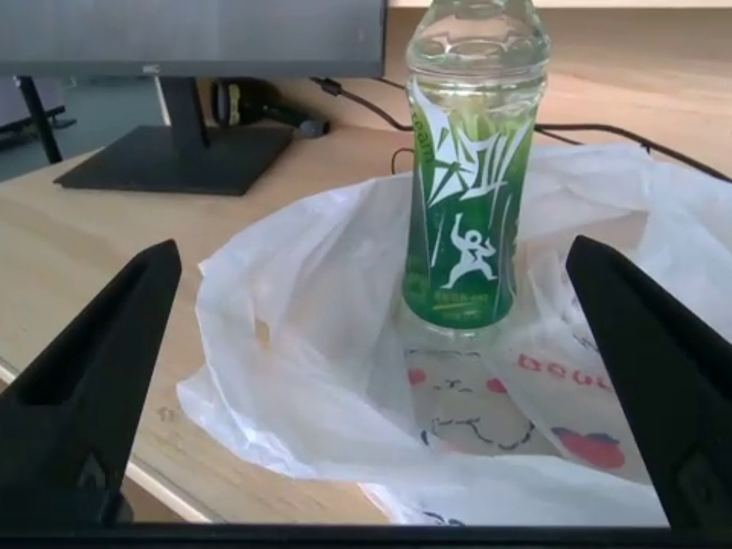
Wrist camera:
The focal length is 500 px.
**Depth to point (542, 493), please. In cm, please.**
The z-distance from the camera to point (542, 493) is 18.2 centimetres.

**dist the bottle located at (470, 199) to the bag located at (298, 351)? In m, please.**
From the bottle located at (470, 199) to the bag located at (298, 351) it is 0.116 metres.

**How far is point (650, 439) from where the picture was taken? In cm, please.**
From where the picture was taken, point (650, 439) is about 9.0 centimetres away.

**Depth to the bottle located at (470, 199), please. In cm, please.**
Measured from the camera, the bottle located at (470, 199) is 25.5 centimetres away.

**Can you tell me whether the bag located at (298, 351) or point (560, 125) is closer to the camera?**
For the bag located at (298, 351) versus point (560, 125), closer to the camera is the bag located at (298, 351).

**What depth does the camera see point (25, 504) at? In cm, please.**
Seen from the camera, point (25, 504) lies at a depth of 5.6 centimetres.

